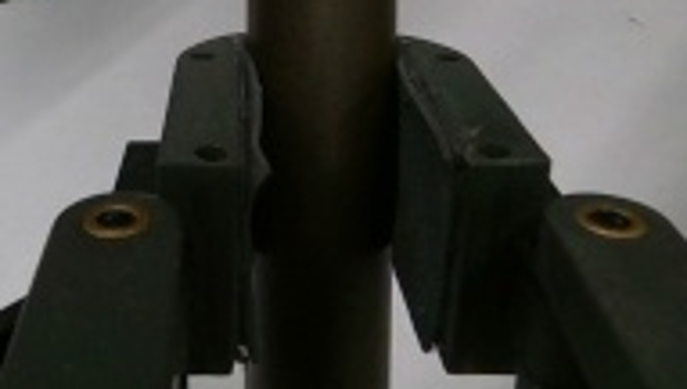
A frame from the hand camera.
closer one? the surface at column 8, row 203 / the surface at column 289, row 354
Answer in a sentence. Of the two, the surface at column 8, row 203 and the surface at column 289, row 354, the one nearest the camera is the surface at column 289, row 354.
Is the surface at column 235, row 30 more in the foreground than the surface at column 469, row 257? No.
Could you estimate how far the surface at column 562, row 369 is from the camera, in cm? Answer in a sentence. Relative to the camera, the surface at column 562, row 369 sits at a depth of 7.6 cm.
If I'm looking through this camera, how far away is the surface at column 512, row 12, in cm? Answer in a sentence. From where the picture was taken, the surface at column 512, row 12 is about 24.2 cm away.
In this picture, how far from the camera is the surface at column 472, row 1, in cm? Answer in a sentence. From the viewpoint of this photo, the surface at column 472, row 1 is 24.4 cm away.
